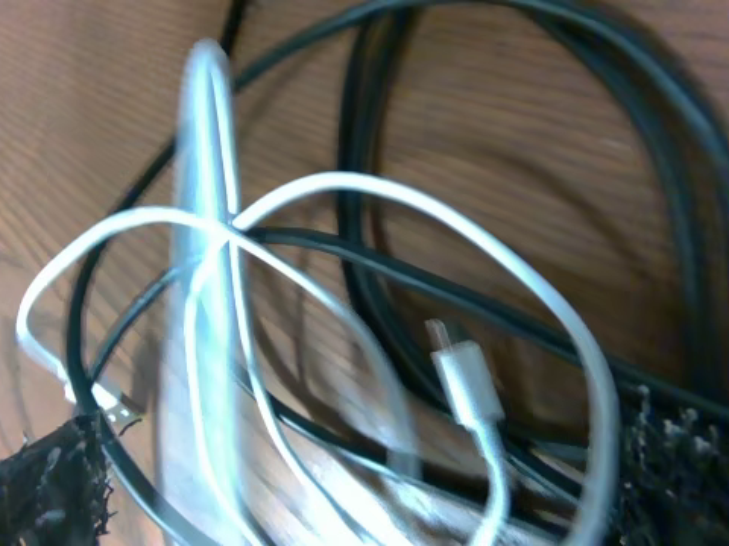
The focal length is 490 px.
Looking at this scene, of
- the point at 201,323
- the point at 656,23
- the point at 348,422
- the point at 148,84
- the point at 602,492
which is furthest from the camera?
the point at 148,84

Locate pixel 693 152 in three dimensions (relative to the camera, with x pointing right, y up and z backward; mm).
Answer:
(67, 25, -105)

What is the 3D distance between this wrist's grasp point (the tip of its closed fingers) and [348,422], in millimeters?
43

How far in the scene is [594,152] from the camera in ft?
0.373

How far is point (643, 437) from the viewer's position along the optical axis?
0.095 m

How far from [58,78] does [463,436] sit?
25.7 cm

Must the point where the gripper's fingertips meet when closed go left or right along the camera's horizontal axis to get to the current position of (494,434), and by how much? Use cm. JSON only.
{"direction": "right", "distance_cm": 3.5}

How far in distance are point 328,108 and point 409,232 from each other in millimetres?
50

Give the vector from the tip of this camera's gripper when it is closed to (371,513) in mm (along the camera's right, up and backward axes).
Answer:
(8, -29, -36)

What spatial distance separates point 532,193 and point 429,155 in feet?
0.097

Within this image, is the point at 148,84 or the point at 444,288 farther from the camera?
the point at 148,84

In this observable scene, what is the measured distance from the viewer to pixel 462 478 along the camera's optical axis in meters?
0.120

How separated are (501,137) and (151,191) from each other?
0.137 m

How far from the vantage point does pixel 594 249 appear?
0.112 metres

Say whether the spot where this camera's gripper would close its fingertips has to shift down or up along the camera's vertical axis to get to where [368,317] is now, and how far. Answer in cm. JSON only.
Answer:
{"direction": "up", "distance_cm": 2.2}

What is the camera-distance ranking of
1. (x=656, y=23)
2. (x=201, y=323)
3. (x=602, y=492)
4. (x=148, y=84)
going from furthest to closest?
(x=148, y=84)
(x=201, y=323)
(x=656, y=23)
(x=602, y=492)

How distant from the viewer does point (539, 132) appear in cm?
12.0

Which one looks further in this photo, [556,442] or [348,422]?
[348,422]

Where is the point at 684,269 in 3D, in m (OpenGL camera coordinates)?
(0.064, 0.001, -0.102)

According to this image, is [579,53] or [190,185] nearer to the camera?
[579,53]

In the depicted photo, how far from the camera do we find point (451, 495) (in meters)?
0.121

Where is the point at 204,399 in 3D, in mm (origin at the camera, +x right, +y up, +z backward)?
(-55, -43, -164)

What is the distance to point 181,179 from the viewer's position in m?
0.183

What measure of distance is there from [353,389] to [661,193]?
0.287ft

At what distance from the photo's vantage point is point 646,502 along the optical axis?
74 mm

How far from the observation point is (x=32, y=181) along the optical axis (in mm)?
242

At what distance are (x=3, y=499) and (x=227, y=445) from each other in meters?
0.094
